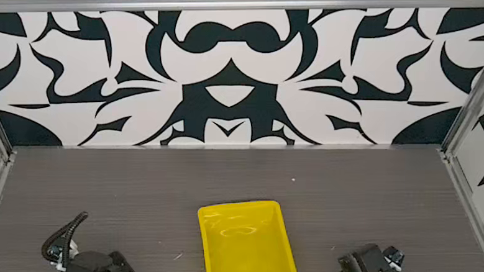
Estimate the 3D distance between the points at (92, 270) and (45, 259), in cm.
12.9
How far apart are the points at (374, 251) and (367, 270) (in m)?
0.033
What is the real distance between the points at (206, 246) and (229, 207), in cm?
11.4
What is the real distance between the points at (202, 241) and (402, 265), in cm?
38.0
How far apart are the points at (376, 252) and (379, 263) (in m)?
0.017
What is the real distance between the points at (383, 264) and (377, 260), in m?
0.010
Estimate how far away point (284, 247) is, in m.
0.962
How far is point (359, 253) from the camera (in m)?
0.691
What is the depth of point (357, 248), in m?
0.695
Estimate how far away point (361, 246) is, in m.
0.699
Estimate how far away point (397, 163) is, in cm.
124.5
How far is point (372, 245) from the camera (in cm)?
70.0
